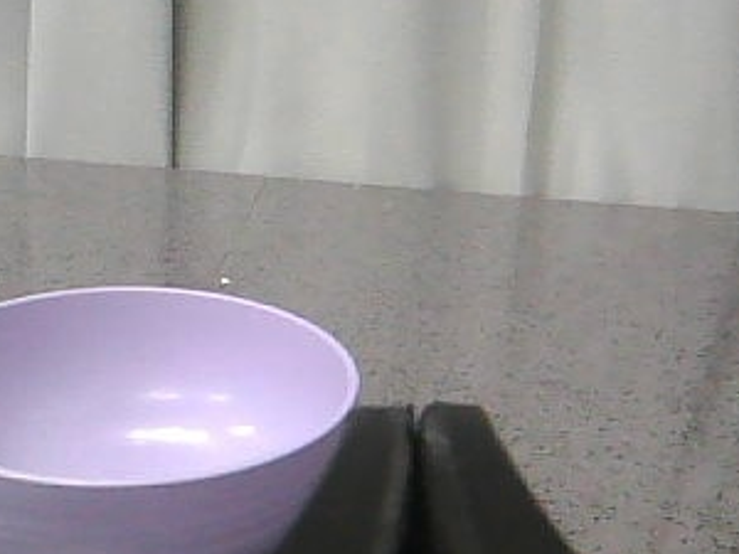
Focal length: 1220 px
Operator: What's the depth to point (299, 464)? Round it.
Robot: Roughly 33 centimeters.
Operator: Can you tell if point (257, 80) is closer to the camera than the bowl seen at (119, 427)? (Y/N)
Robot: N.
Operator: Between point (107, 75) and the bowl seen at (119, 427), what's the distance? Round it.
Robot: ~43 centimeters
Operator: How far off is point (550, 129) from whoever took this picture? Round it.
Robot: The camera is 81 centimeters from point (550, 129).
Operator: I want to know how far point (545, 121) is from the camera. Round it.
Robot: About 81 centimeters from the camera.
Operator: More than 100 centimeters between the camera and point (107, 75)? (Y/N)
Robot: N.
